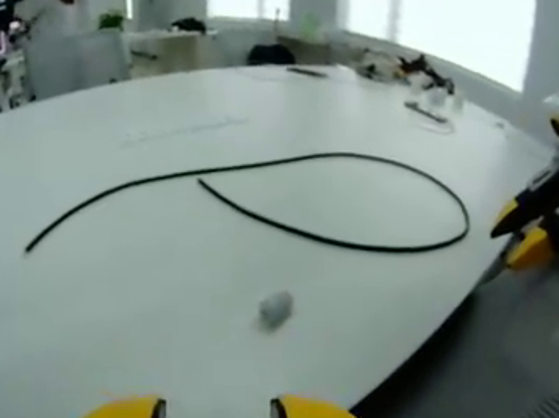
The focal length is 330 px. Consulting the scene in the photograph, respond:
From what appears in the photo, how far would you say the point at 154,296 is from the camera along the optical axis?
289mm

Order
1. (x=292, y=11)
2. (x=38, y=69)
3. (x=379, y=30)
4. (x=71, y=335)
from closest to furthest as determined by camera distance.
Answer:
(x=71, y=335), (x=38, y=69), (x=379, y=30), (x=292, y=11)

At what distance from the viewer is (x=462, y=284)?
0.367 metres

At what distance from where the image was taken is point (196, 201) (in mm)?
433

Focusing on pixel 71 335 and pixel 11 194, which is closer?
pixel 71 335

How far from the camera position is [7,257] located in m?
0.294

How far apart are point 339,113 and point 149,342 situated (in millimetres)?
768

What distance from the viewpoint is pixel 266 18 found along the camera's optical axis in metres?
2.994

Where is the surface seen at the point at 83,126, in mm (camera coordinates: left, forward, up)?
(435, 651, 205)

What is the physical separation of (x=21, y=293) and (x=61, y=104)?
2.615ft

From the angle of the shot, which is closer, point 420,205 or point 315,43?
point 420,205

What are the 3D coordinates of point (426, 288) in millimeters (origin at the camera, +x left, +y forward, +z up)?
(-174, 351, -85)

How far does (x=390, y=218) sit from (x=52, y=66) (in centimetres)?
135.8

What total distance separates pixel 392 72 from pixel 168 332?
63.28 inches

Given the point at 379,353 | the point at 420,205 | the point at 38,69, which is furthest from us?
the point at 38,69

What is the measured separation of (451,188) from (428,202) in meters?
0.117

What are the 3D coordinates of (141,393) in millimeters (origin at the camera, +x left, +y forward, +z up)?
(101, 207, -139)

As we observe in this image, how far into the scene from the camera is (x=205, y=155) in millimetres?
549

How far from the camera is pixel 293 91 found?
101.1 cm

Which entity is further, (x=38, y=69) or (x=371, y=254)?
(x=38, y=69)

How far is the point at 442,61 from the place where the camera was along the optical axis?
2.002 meters

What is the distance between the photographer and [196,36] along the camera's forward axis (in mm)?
2768

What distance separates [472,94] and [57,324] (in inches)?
97.05
